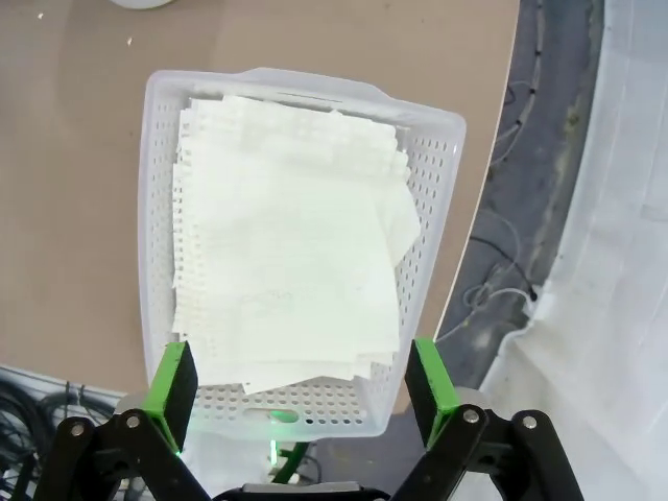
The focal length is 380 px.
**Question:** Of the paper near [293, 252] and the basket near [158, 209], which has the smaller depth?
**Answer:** The basket, it seems.

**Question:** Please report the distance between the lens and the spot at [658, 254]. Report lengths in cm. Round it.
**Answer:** The camera is 93 cm from the spot at [658, 254].

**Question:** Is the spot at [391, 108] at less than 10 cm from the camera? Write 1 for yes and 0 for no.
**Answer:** 0

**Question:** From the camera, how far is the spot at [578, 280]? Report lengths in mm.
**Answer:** Approximately 1236 mm.

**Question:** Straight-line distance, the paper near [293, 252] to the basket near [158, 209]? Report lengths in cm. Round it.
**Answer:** Best guess: 12 cm.

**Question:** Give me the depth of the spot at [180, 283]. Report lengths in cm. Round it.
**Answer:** Estimated at 31 cm.

